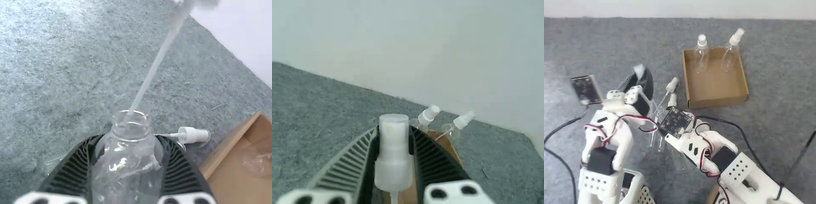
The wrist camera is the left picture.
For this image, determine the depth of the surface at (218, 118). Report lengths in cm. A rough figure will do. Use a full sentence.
In camera coordinates, the surface at (218, 118) has a depth of 31 cm.

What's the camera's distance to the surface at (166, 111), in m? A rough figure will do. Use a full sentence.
The camera is separated from the surface at (166, 111) by 0.28 m.

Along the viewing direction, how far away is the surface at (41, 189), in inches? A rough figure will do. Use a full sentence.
Looking through the camera, the surface at (41, 189) is about 3 in away.

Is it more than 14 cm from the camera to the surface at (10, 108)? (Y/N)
Y

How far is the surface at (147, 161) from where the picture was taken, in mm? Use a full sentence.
In camera coordinates, the surface at (147, 161) has a depth of 108 mm.

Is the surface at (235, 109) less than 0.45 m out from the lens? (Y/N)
Y

